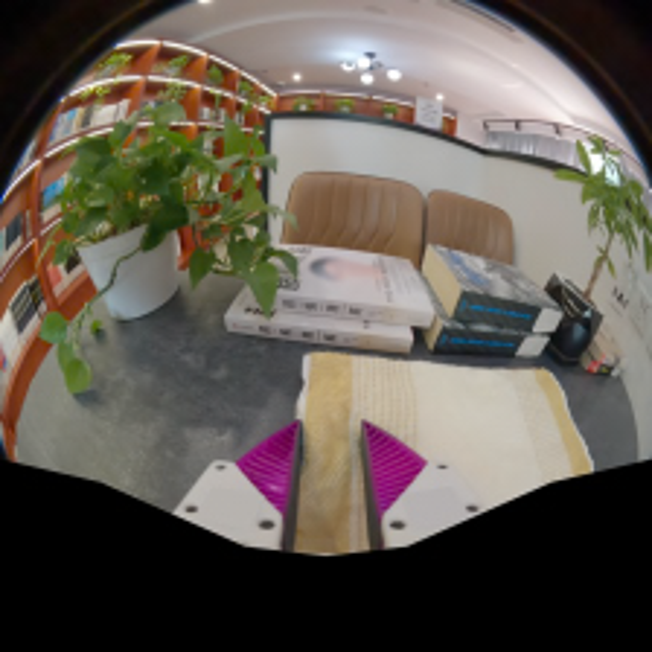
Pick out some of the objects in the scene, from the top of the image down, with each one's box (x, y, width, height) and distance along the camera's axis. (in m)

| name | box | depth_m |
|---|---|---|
| brown leather chair | [282, 172, 143, 96] | 0.704 |
| brown leather chair | [425, 189, 87, 76] | 0.754 |
| white plant pot | [79, 227, 101, 93] | 0.277 |
| white book | [274, 244, 160, 82] | 0.302 |
| white book | [224, 288, 189, 64] | 0.279 |

